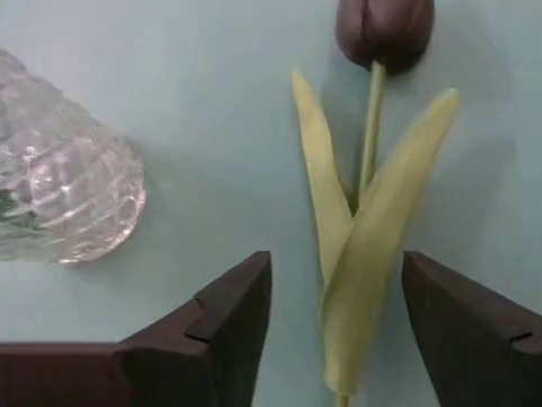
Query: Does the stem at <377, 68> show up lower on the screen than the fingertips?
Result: No.
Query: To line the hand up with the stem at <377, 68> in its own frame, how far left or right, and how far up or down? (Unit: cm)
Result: Move the gripper 1.5 centimeters to the right and 5.7 centimeters up.
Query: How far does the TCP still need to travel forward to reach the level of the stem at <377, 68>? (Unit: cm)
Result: 4.5 centimeters.
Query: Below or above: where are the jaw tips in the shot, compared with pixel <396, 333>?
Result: In the shot, the jaw tips are above pixel <396, 333>.
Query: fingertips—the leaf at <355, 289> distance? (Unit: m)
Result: Something like 0.007 meters.
